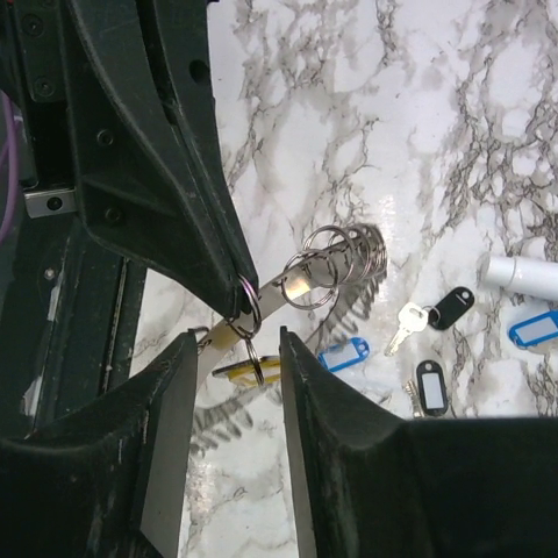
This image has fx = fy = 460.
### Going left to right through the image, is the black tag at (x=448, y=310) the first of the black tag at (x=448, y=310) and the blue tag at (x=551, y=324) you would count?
yes

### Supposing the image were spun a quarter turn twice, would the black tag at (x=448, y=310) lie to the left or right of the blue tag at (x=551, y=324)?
right

